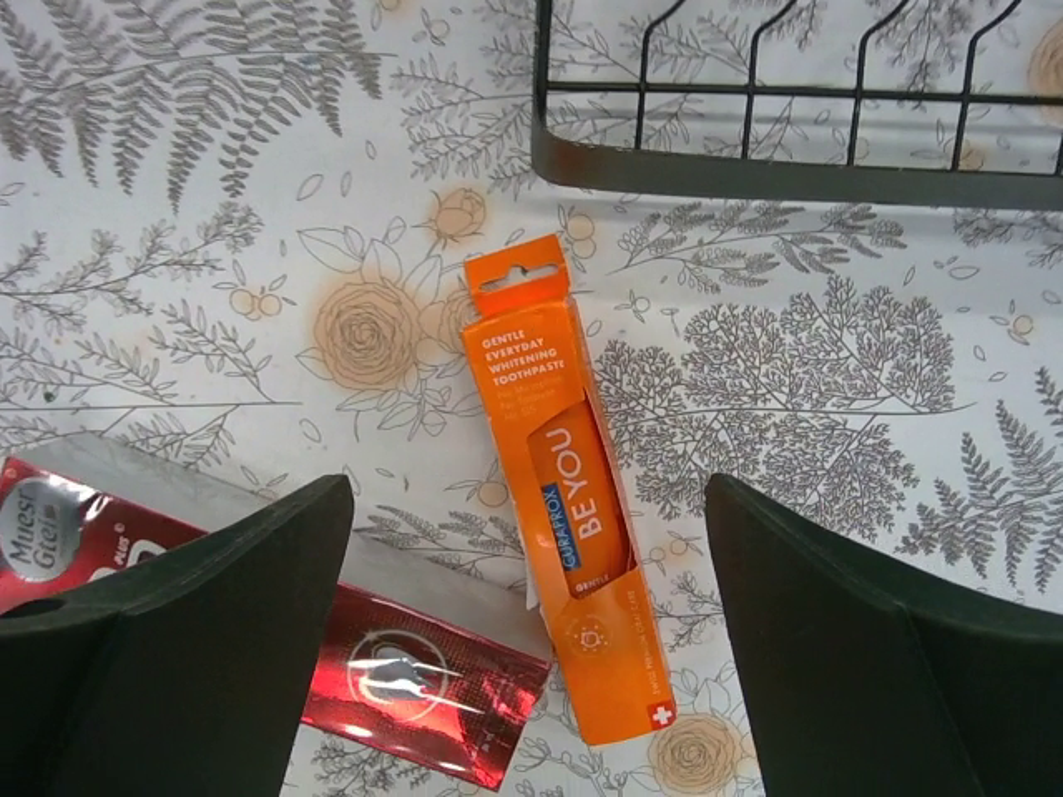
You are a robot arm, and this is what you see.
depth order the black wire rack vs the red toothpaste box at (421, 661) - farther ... The red toothpaste box.
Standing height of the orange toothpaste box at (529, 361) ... 34mm.
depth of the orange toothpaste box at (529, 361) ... 220mm.
